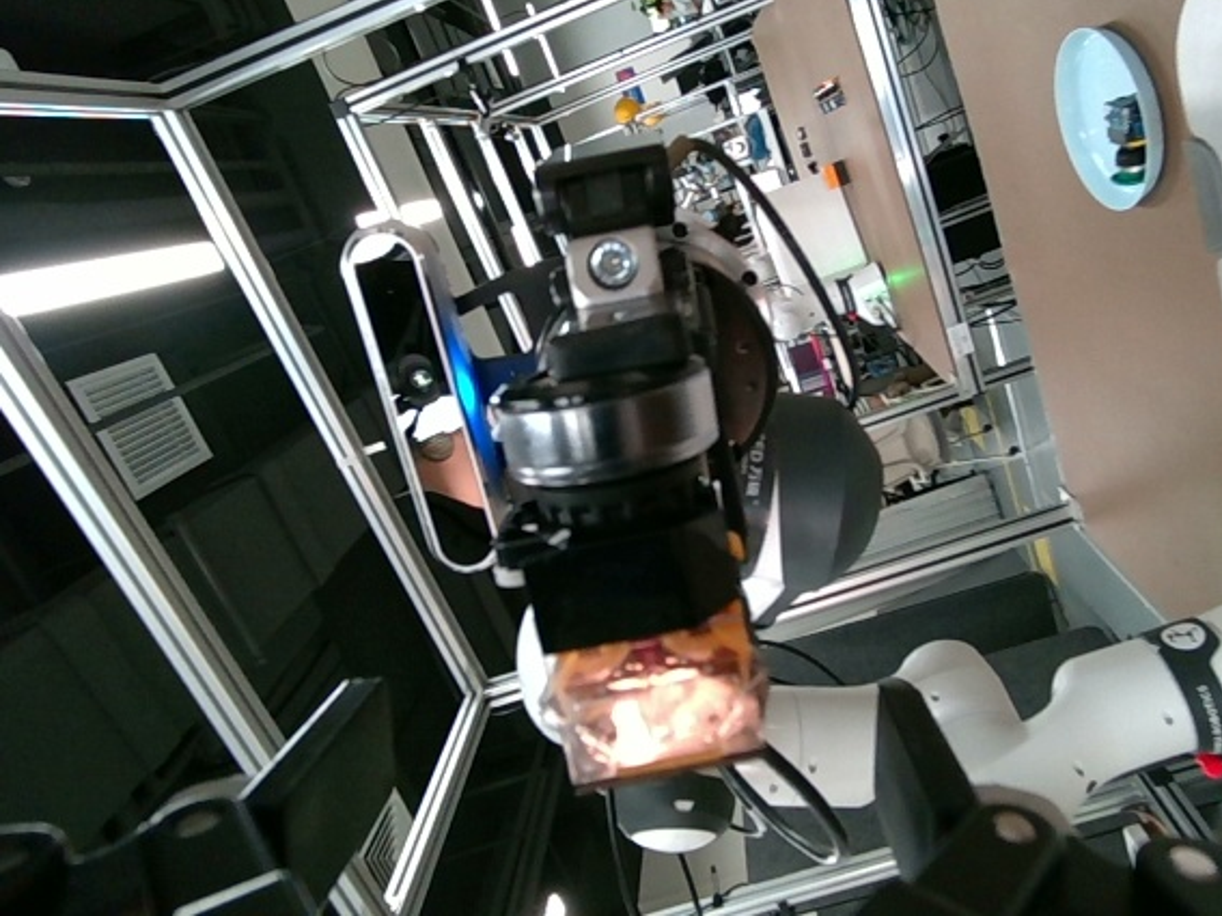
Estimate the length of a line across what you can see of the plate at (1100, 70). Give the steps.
Real size ≈ 17.5 cm
Edge pixels: (1091, 28), (1128, 210)
Apparent size = √((1128 − 1091)² + (210 − 28)²) = 186 px
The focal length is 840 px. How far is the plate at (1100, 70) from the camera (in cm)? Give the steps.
Distance from the camera = focal length × real size ÷ apparent size = 840 × 17.5 ÷ 186 = 79.0 cm
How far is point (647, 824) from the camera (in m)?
0.638
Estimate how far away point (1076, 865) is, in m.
0.102
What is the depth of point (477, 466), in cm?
26.8
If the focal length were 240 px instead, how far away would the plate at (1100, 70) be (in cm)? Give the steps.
Distance from the camera = focal length × real size ÷ apparent size = 240 × 17.5 ÷ 186 = 22.6 cm
